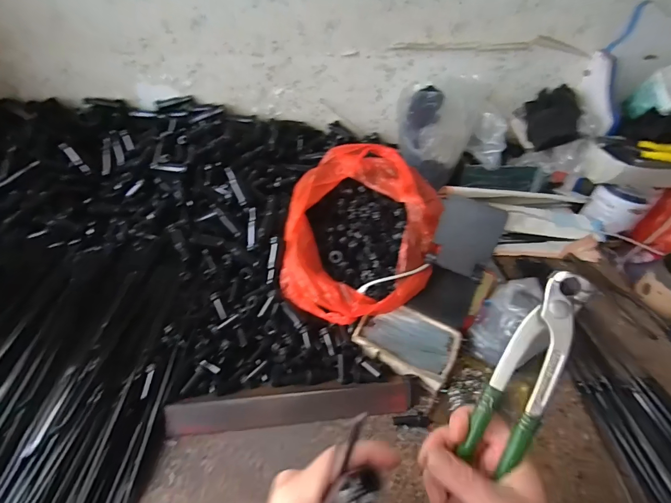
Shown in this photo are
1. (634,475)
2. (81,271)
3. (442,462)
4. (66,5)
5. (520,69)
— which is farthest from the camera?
(520,69)

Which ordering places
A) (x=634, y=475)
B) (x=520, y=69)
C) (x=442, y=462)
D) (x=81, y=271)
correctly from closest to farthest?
(x=442, y=462) → (x=634, y=475) → (x=81, y=271) → (x=520, y=69)

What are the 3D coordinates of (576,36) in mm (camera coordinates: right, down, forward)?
(424, -378, 663)

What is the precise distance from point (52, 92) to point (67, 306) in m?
0.453

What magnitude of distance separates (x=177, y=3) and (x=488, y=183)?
2.078 ft

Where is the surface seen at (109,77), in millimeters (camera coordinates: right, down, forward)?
(-413, -318, 690)

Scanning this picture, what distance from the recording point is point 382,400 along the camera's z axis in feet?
1.537

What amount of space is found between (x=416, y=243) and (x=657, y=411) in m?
0.360

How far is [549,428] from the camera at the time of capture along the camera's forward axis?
1.522 feet

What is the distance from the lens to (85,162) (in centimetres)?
66.3

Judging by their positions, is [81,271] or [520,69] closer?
[81,271]

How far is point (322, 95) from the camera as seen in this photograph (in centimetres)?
73.7

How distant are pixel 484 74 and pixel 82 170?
76.1cm

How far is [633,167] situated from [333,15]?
0.564 metres

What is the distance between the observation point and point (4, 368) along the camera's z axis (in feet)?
1.374

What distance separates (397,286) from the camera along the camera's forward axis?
510 millimetres

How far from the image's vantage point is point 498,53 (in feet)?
2.305

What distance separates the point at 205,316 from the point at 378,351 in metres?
0.234

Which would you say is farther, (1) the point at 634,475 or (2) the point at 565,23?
(2) the point at 565,23

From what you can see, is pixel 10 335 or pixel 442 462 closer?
pixel 442 462

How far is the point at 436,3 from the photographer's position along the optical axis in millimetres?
627

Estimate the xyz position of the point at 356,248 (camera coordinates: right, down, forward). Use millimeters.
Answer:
(31, -4, 576)

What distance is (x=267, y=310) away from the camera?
0.517 m
